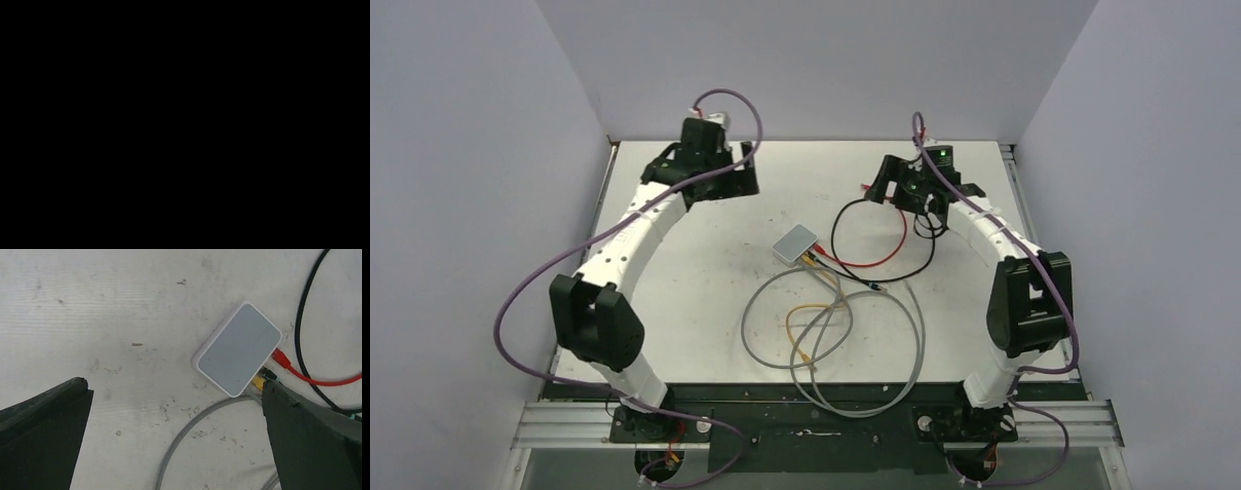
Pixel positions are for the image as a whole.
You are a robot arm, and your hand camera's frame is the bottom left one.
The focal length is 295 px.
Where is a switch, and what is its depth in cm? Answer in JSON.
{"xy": [238, 348], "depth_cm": 35.4}
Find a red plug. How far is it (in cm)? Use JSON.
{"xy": [282, 359], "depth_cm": 37.6}
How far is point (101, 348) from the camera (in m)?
0.343
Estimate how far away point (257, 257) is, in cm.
37.3
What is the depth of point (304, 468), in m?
0.095
